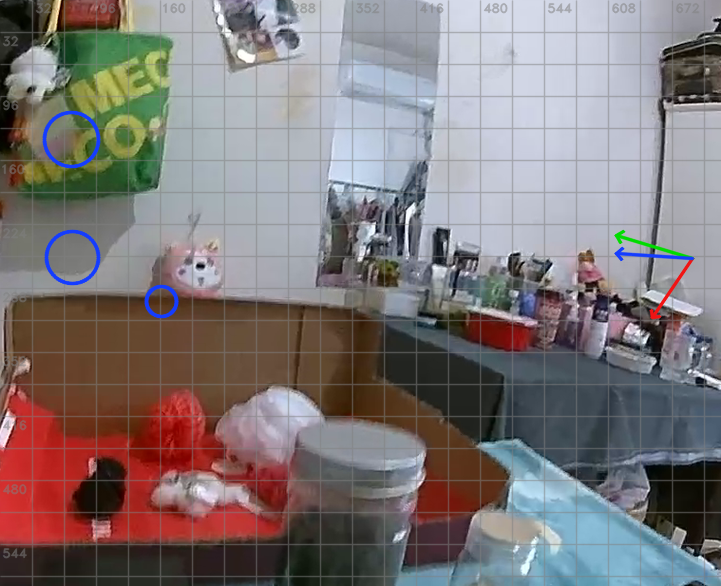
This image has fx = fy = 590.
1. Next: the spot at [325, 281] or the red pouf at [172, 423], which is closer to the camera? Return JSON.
{"estimate": "red pouf at [172, 423]"}
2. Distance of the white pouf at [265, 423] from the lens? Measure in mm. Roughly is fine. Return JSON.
{"estimate_mm": 471}
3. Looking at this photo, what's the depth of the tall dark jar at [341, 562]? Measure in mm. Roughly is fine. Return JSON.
{"estimate_mm": 220}
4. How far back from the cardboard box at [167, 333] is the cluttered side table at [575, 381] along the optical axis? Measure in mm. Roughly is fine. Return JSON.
{"estimate_mm": 522}
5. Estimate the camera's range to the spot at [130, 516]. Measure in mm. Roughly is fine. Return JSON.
{"estimate_mm": 363}
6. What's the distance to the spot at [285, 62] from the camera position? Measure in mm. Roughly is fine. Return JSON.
{"estimate_mm": 1426}
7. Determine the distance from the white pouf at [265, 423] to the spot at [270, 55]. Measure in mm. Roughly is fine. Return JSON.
{"estimate_mm": 1195}
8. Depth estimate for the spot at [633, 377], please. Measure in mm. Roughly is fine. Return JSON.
{"estimate_mm": 1239}
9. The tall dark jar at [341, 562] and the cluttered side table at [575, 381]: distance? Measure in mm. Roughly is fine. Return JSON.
{"estimate_mm": 924}
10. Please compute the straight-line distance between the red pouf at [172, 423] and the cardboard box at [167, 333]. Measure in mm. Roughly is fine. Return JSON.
{"estimate_mm": 99}
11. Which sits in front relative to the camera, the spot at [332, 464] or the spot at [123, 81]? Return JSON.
{"estimate": "spot at [332, 464]"}
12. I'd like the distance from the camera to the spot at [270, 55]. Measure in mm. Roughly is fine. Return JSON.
{"estimate_mm": 1408}
